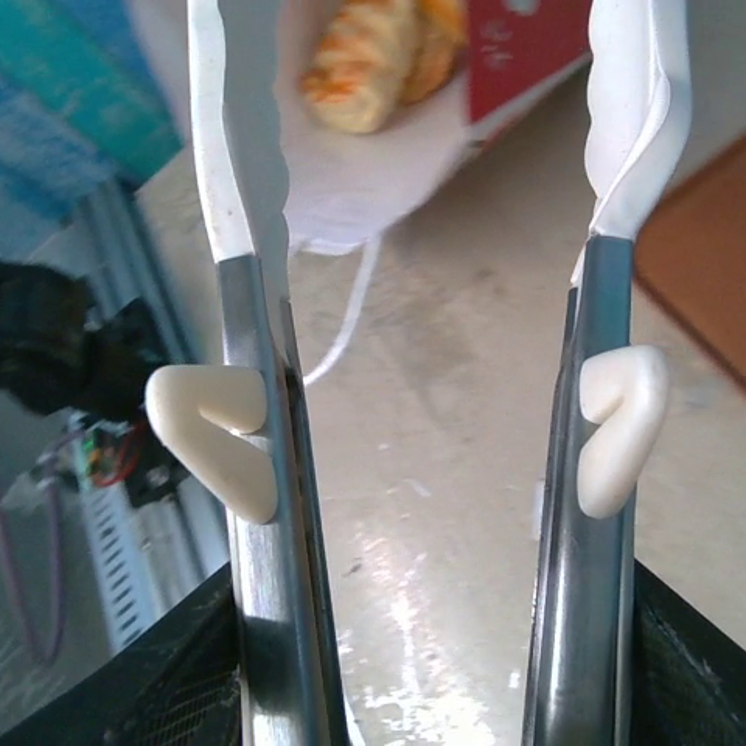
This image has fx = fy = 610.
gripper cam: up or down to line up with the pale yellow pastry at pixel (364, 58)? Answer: up
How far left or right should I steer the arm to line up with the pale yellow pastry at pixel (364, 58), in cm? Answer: left 4.6 centimeters
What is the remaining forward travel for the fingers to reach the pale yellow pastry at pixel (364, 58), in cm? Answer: ~39.3 centimeters
